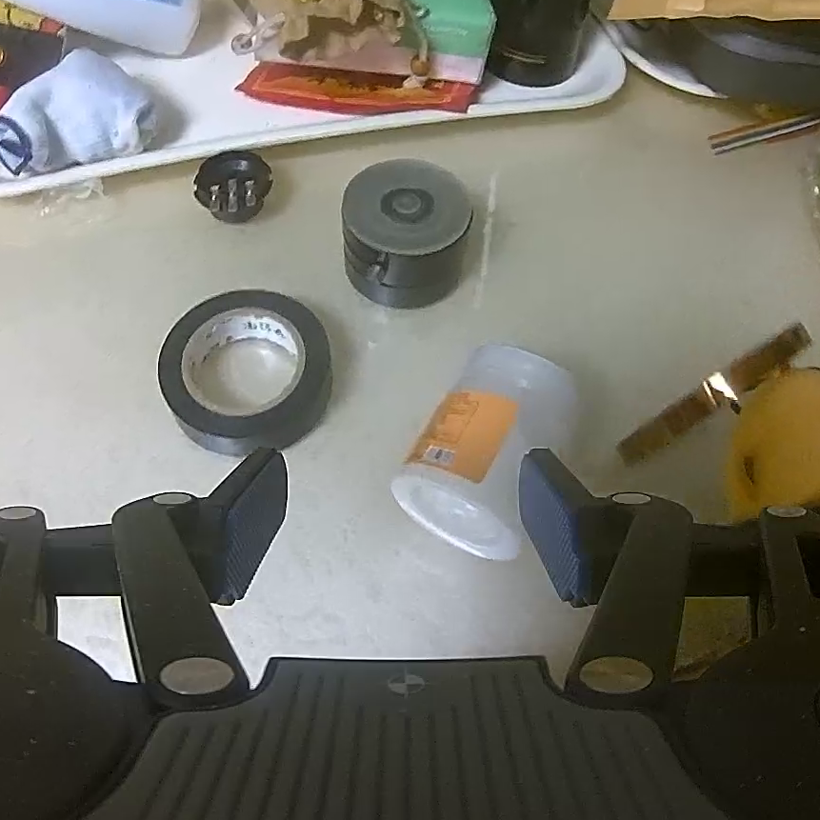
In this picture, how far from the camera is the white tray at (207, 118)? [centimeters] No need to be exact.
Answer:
39 centimeters
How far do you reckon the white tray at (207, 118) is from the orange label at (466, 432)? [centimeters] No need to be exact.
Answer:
26 centimeters
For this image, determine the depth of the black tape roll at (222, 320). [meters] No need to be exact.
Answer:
0.30 meters
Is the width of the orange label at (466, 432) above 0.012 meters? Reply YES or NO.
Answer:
YES
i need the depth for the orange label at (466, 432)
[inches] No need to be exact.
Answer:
9 inches
